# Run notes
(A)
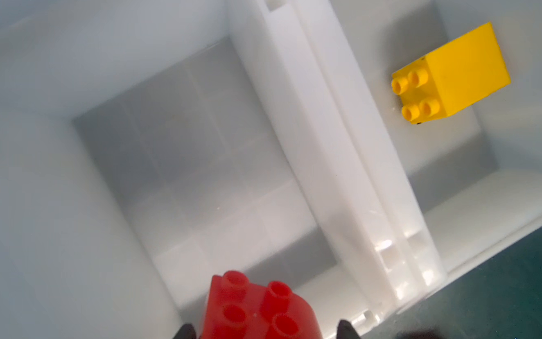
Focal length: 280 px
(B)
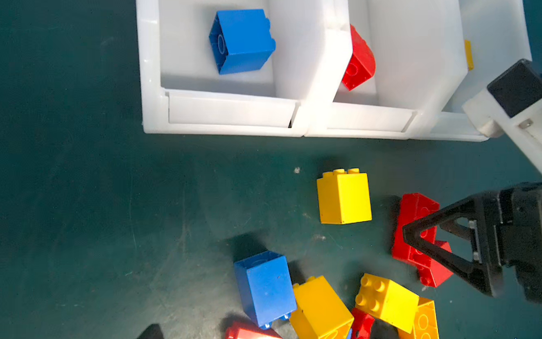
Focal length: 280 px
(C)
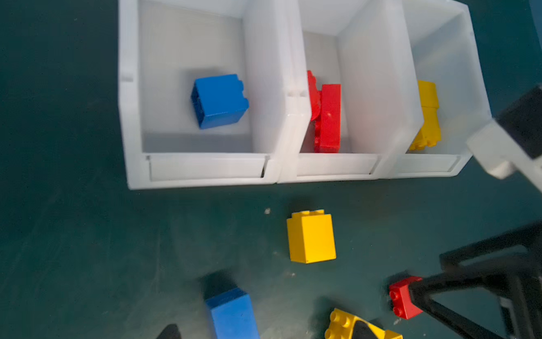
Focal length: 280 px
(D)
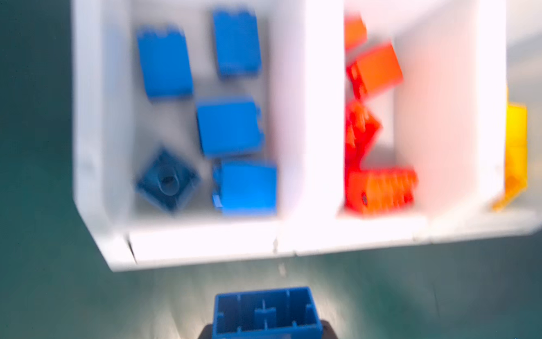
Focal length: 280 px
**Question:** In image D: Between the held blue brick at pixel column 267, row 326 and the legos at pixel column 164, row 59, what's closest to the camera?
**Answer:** held blue brick

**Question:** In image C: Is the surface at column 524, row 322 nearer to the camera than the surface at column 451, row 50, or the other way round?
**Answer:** surface at column 524, row 322

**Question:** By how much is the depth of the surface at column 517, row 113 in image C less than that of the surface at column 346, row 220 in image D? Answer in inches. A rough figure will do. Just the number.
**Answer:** 2

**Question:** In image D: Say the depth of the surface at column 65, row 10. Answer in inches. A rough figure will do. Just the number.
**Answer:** 7

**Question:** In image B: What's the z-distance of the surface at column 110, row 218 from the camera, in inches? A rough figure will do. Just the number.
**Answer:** 7

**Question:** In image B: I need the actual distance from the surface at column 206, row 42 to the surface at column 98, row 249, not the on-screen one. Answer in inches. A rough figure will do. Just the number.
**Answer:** 7

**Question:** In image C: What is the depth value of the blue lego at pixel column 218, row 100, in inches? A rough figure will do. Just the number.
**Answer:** 9

